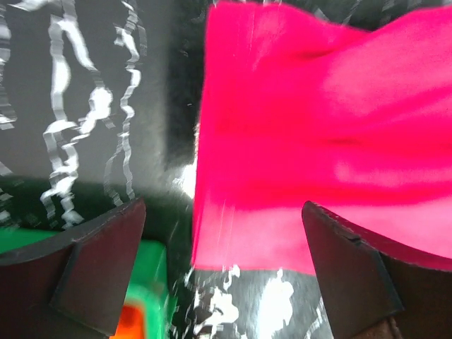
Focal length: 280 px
[request] Sideways, where's the cloth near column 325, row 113 compared to the fingertips?
[reply] 0.061 meters to the right
[request] How far does the hand have to reach forward to get level with the cloth?
[reply] 0.053 meters
